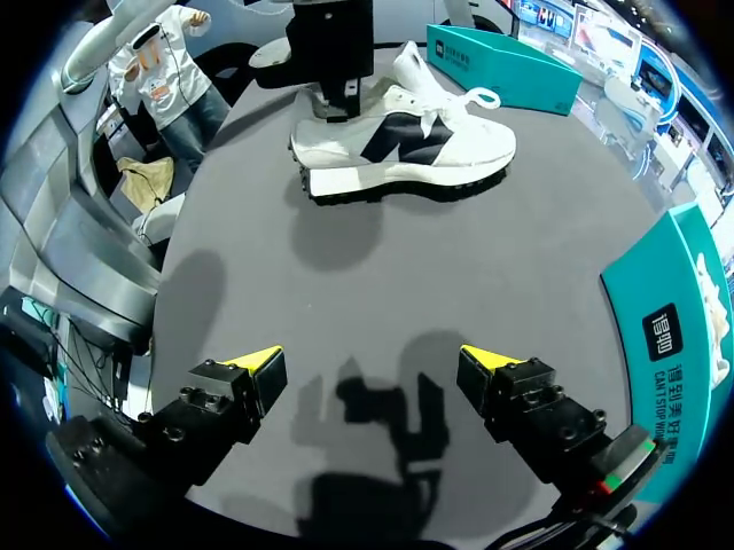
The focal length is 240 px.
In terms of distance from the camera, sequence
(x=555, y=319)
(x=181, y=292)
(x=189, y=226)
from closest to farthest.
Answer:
(x=555, y=319) < (x=181, y=292) < (x=189, y=226)

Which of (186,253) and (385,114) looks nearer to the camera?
(385,114)

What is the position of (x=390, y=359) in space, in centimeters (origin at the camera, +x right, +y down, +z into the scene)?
(1.6, 8.4, 20.3)

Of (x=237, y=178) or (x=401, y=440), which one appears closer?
(x=401, y=440)

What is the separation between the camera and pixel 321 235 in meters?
0.272

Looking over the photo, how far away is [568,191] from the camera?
275 mm

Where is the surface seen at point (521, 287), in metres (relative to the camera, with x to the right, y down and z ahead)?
(0.156, 0.024, 0.220)

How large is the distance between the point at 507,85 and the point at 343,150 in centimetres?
42.6

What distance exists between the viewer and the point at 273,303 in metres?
0.238

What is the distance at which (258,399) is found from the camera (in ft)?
0.258

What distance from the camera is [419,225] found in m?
0.266

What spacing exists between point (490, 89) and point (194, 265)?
0.620m

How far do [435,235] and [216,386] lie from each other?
0.794 feet

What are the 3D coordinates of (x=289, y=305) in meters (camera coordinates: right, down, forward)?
(-0.084, 0.042, 0.235)

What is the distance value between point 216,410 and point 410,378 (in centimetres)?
17.1

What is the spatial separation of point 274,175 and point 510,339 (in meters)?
0.375

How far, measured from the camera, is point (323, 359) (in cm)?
20.8

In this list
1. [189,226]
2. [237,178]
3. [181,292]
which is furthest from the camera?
[237,178]

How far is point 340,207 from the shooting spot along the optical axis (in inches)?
11.35

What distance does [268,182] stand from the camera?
328mm

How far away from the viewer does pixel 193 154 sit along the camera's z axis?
0.888 m

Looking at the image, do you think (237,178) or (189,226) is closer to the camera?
(189,226)

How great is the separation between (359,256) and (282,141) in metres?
0.289
